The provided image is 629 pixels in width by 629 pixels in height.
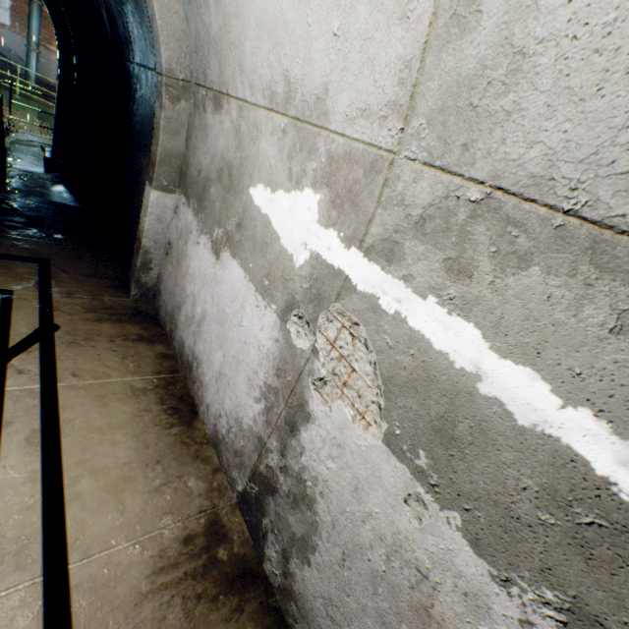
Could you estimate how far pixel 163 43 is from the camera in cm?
249

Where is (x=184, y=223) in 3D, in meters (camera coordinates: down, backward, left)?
(-0.86, -2.98, 1.24)

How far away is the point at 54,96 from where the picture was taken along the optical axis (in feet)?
55.2

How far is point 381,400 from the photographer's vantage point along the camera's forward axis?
1.28 m

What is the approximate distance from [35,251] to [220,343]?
287cm

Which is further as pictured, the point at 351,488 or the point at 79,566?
the point at 79,566

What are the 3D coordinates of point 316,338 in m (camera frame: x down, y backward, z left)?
(0.12, -1.58, -0.01)

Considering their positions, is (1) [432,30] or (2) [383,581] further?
(2) [383,581]

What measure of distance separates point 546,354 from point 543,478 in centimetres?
35

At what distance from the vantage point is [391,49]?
43.0 inches

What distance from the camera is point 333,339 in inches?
58.7

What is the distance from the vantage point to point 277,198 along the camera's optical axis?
5.97 feet

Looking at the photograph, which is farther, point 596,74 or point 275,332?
point 275,332

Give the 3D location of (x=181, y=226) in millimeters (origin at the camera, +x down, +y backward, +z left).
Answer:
(-851, -3041, 1288)

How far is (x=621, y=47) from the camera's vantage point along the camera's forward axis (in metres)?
0.66

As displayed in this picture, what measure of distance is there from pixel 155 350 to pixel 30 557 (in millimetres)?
1741

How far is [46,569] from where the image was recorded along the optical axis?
148 centimetres

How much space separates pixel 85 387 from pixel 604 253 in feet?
9.80

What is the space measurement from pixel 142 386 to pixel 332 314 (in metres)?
1.95

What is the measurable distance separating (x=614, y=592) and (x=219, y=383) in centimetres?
215

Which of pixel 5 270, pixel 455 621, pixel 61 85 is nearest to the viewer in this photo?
pixel 455 621

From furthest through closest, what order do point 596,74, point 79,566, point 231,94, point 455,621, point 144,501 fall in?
point 231,94, point 144,501, point 79,566, point 455,621, point 596,74

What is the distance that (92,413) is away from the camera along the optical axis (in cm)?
222
